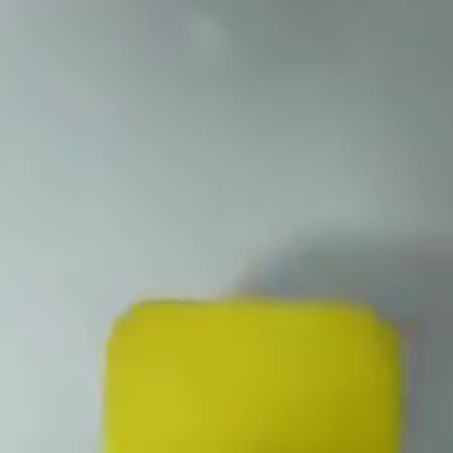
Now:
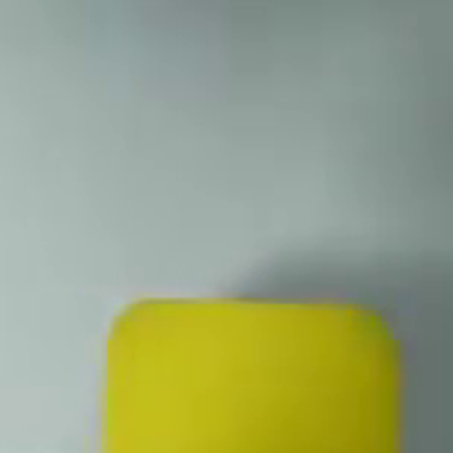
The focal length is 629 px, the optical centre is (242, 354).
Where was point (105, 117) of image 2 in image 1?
out of view
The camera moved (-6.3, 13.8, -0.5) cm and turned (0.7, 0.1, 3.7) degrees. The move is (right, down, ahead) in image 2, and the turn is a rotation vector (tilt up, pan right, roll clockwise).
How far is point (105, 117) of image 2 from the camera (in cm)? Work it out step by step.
In image 1: out of view, so can't triangulate
Depth by eye: about 16.6 cm
